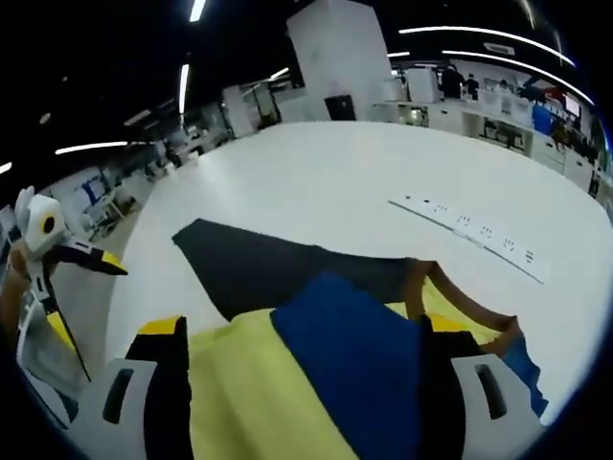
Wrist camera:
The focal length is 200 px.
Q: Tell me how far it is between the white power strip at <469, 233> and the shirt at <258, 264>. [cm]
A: 30.1 cm
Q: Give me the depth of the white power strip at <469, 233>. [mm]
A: 210 mm
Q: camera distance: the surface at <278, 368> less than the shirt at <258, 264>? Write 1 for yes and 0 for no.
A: 1
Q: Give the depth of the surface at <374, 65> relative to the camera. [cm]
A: 209.4 cm
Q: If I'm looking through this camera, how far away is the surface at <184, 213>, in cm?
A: 51.5 cm
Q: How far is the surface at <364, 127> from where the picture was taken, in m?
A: 0.820 m
